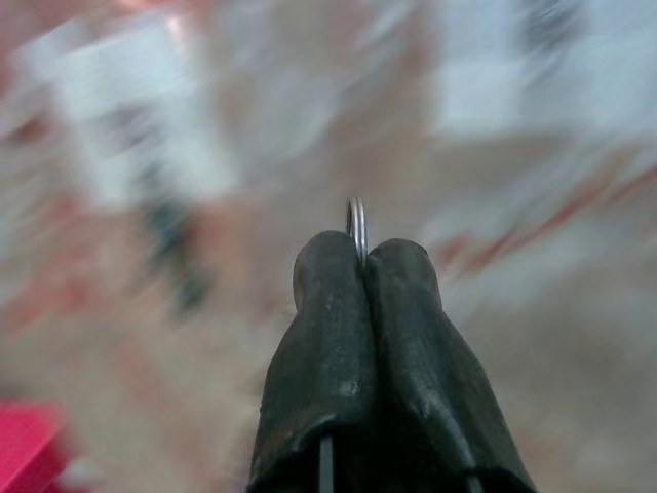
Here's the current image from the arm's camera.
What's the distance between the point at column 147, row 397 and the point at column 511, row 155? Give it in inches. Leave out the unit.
14.6
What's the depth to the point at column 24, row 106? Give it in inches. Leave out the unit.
11.2
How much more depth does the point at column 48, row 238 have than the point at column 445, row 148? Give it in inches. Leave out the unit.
4.5
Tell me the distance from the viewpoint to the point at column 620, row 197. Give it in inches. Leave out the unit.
8.1
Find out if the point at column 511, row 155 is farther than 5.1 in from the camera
Yes.
